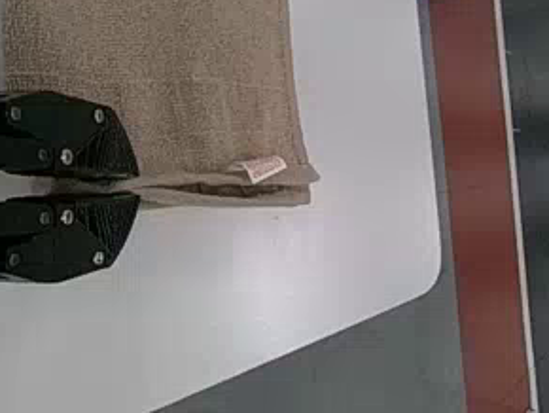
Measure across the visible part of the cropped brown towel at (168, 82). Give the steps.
Actual size ≈ 17.7 cm
Opposite edges: (8, 82), (292, 82)
Size in the image = 292 - 8 = 284 px
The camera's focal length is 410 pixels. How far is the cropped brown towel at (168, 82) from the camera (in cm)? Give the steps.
Depth = focal length * actual size / size in the image = 410 * 17.7 / 284 = 25.6 cm
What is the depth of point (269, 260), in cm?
29.2
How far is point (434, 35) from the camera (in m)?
2.10
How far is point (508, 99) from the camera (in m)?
2.68
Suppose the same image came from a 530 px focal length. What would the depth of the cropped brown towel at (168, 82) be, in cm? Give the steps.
Depth = focal length * actual size / size in the image = 530 * 17.7 / 284 = 33.0 cm
